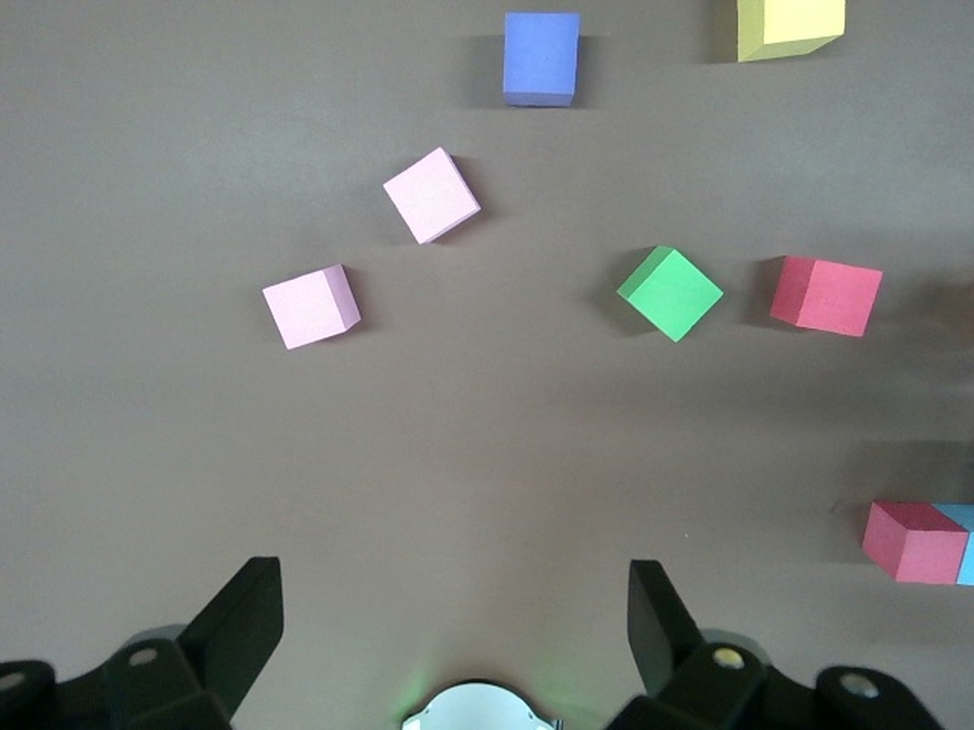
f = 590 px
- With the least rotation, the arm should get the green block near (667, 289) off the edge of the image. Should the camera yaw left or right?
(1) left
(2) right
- (1)
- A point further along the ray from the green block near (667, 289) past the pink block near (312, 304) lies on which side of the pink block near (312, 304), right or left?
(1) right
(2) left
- (2)
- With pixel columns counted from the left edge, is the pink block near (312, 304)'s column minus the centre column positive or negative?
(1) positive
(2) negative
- (2)
